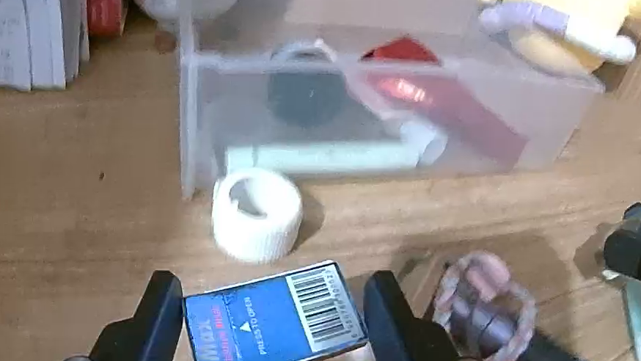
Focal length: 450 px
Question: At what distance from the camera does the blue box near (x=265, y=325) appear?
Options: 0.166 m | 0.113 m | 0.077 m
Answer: 0.113 m

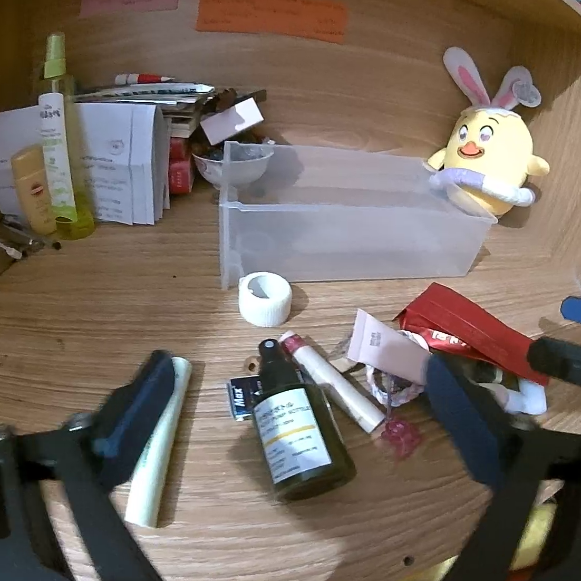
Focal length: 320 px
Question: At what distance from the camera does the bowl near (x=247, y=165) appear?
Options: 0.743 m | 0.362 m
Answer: 0.362 m

